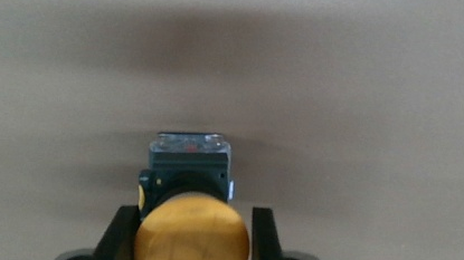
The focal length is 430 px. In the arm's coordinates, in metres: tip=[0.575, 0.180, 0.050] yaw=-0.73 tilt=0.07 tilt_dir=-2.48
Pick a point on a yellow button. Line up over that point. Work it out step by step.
Yellow button: at (191, 247)
Where the gripper would land: (197, 233)
Gap right in the image ≈ 0.001 m
Gap up in the image ≈ 0.014 m (measured in the arm's xy plane; from this camera angle, the point appears below the landing spot)
Image right, in the arm's axes = (cos(yaw), sin(yaw)) = (cos(-0.73), sin(-0.73)) = (0.745, -0.667)
Image up, in the arm's axes = (-sin(yaw), cos(yaw)) = (0.667, 0.745)
Move = gap right × image right + gap up × image up = 0.001 × (0.745, -0.667) + 0.014 × (0.667, 0.745) = (0.010, 0.010) m
New position = tip + move = (0.575, 0.180) + (0.010, 0.010) = (0.585, 0.190) m
Distance to move = √(0.010² + 0.010²) = 0.014 m
Lined up before the move (within 0.02 m)? 0.014 < 0.02, so yes
